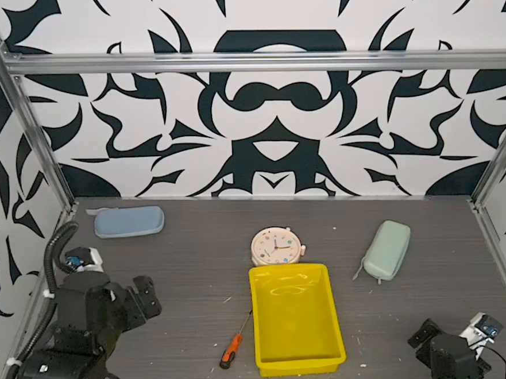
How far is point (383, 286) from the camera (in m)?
1.04
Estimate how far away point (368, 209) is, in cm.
123.6
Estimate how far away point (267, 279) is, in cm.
104.5
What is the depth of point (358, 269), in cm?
105.6
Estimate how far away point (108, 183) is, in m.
1.24
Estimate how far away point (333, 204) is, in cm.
126.8
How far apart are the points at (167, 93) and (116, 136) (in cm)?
19.3
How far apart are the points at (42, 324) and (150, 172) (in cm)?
73.4
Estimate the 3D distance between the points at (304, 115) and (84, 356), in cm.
79.2
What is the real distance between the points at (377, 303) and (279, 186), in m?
0.44
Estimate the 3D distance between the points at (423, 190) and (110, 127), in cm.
88.5
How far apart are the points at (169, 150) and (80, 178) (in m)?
0.27
